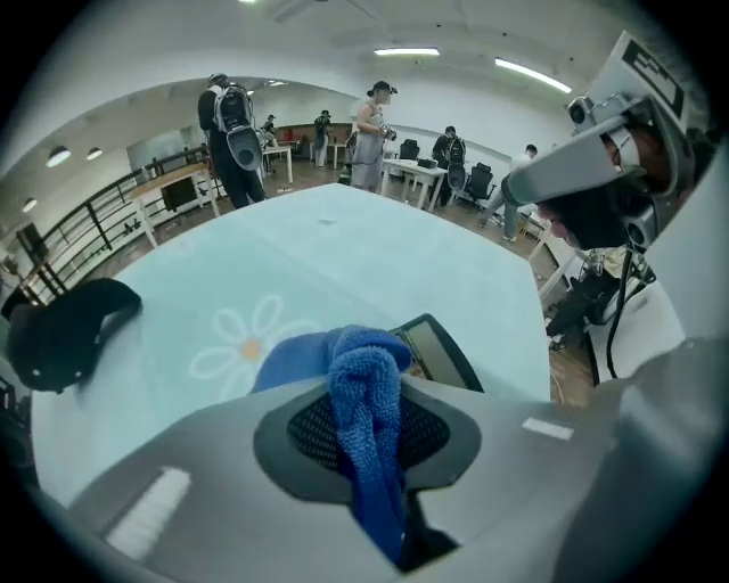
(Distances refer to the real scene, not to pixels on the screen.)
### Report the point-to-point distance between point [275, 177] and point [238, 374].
Approx. 4543 mm

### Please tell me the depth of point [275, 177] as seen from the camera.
Approx. 3305 mm

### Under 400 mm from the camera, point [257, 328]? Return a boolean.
True

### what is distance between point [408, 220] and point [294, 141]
Approx. 7199 mm

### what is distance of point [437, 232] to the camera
Approx. 427 mm

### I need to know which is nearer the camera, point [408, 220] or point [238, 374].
Point [238, 374]

